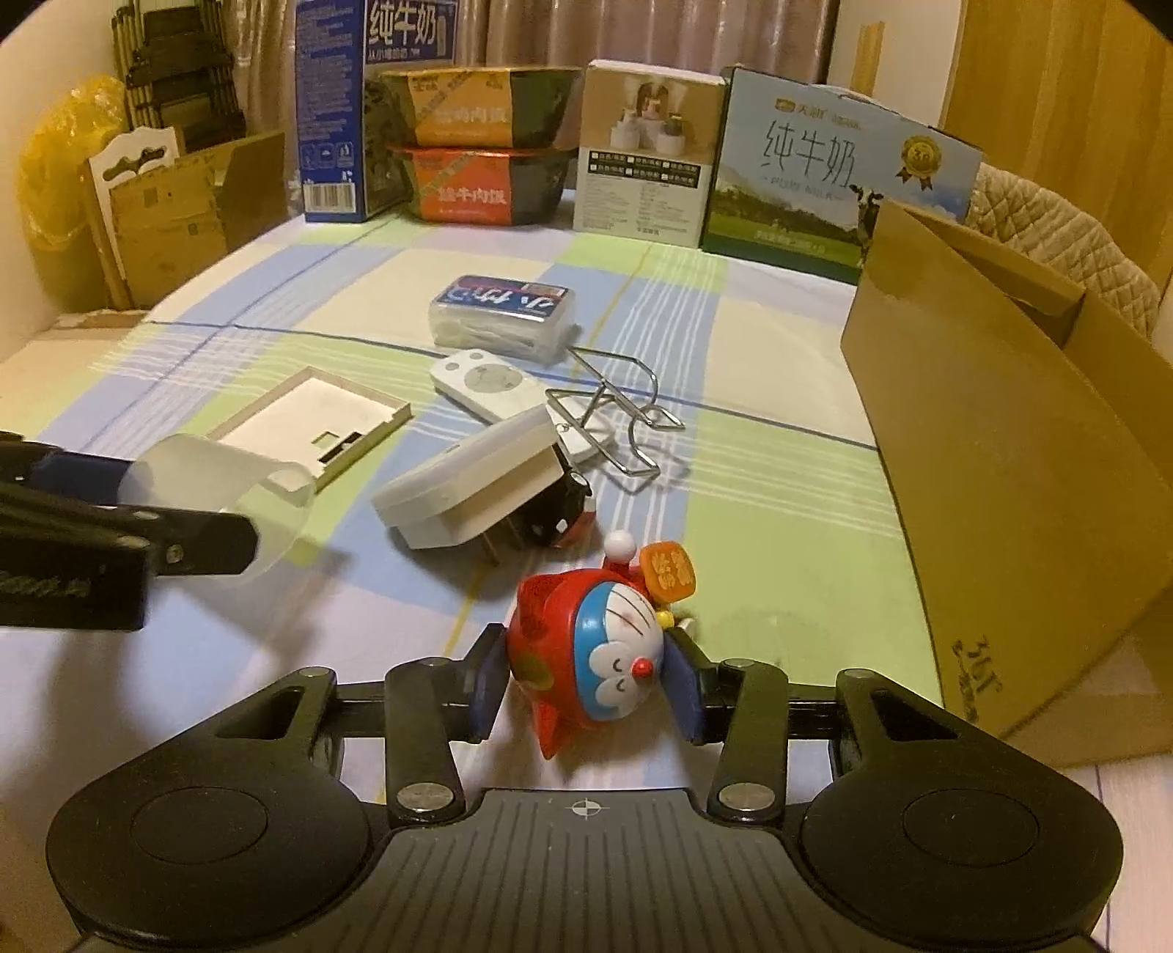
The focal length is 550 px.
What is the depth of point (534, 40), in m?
1.025
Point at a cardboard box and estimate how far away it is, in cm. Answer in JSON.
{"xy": [649, 120], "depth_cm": 41.5}
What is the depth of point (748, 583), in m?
0.219
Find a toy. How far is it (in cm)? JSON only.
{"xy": [584, 640], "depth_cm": 12.0}
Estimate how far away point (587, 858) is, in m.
0.048
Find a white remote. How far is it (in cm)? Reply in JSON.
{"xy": [486, 385], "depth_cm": 28.3}
